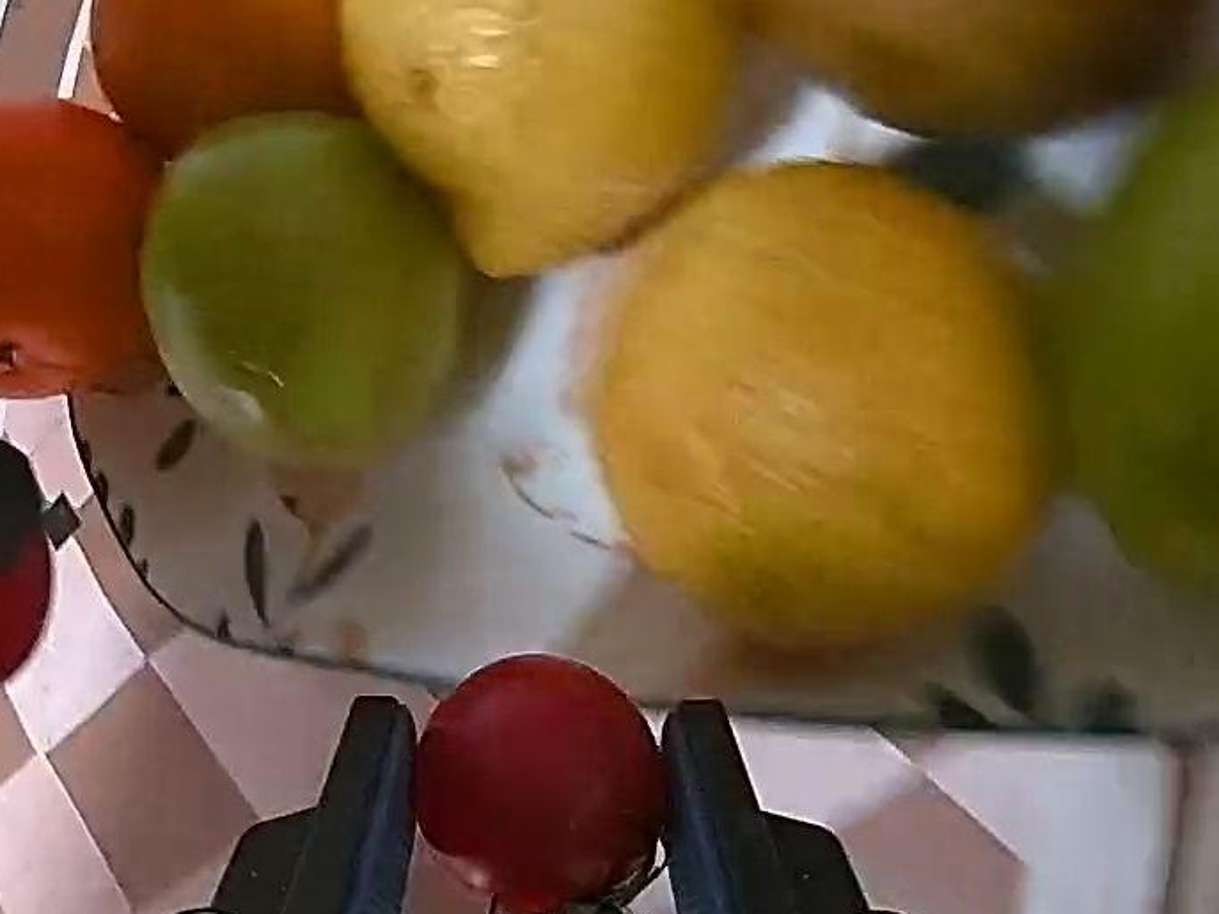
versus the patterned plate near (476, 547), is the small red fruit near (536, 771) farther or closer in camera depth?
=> closer
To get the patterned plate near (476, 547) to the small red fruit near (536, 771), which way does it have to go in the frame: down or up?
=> down
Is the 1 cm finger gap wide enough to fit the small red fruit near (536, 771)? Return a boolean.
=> false
